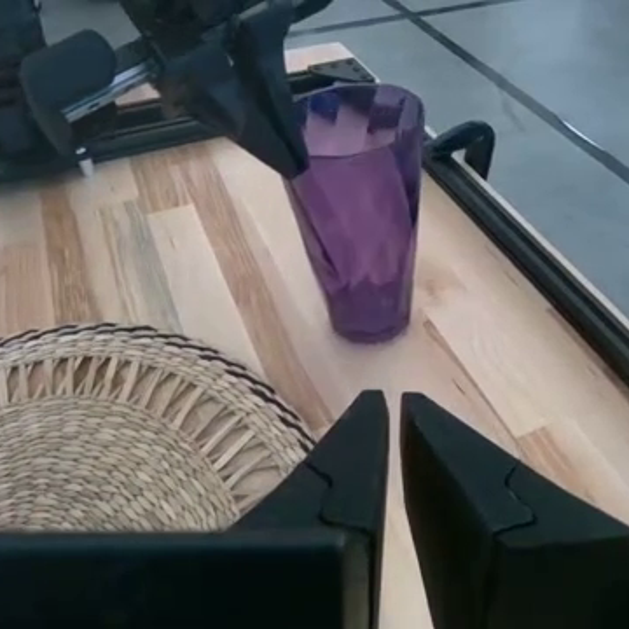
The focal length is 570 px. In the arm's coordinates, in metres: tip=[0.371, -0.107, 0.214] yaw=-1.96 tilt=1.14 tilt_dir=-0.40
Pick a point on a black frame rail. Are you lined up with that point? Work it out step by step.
Black frame rail: pixel (603, 331)
Where the gripper would land if lowered straight down: below the image
Gap right in the image ≈ 0.176 m
Gap up in the image ≈ 0.211 m
Image right, in the arm's axes = (cos(yaw), sin(yaw)) = (cos(-1.96), sin(-1.96)) = (-0.379, -0.925)
Image up, in the arm's axes = (-sin(yaw), cos(yaw)) = (0.925, -0.379)
Move = gap right × image right + gap up × image up = 0.176 × (-0.379, -0.925) + 0.211 × (0.925, -0.379) = (0.128, -0.243) m
Goal = tip + move = (0.371, -0.107) + (0.128, -0.243) = (0.499, -0.350) m
Length of the move = √(0.128² + (-0.243)²) = 0.275 m
Lined up (within 0.02 m)? 0.275 ≥ 0.02, so no
